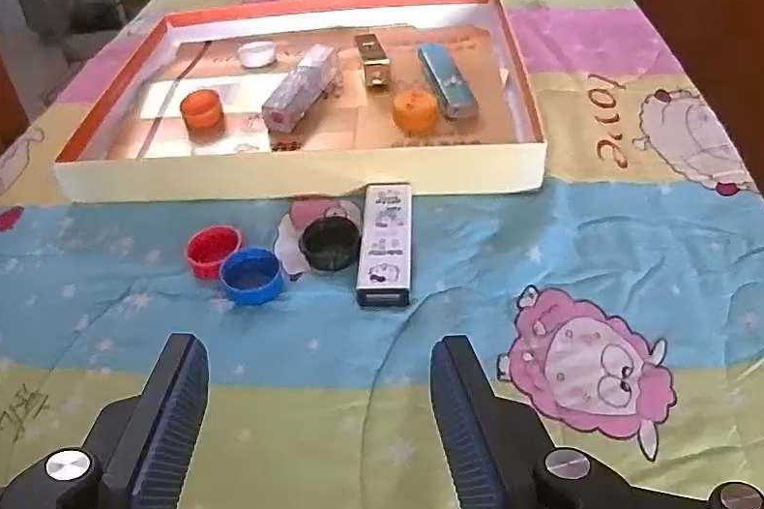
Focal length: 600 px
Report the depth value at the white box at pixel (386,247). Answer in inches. Somewhere near 11.5 inches.
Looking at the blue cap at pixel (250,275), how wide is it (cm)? Close to 3.1 centimetres.
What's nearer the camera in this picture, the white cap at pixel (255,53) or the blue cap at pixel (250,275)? The blue cap is closer.
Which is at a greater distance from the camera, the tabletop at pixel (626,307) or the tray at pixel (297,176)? The more distant is the tray.
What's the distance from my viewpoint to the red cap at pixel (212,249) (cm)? About 31.3 centimetres.
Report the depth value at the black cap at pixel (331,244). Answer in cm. Somewhere near 30.3 centimetres.
